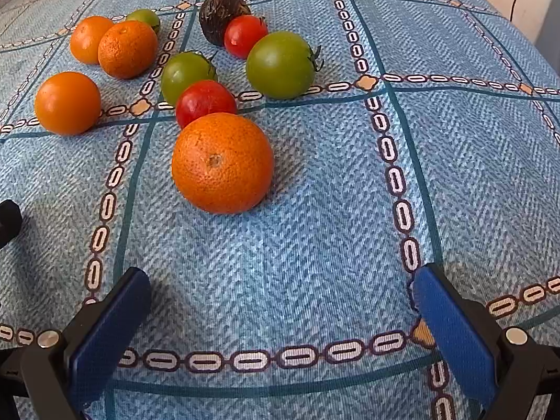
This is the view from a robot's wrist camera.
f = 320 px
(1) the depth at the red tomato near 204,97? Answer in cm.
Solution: about 13.5 cm
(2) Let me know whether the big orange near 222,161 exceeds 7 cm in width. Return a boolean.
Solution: false
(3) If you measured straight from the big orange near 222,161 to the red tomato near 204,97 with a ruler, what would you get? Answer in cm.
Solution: about 4.2 cm
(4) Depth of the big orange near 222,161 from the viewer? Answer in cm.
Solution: about 10.8 cm
